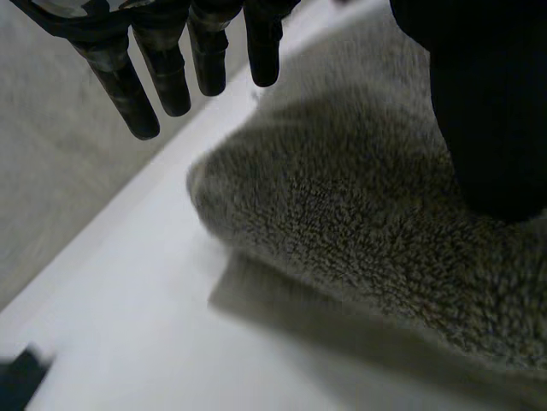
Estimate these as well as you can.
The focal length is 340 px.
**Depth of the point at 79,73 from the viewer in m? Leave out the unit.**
0.539

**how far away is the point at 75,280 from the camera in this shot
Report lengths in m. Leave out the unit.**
0.389

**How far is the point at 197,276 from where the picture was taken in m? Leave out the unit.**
0.233

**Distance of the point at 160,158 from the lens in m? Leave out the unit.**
0.577

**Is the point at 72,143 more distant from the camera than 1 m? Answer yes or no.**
No

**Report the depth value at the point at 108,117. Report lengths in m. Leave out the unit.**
0.571

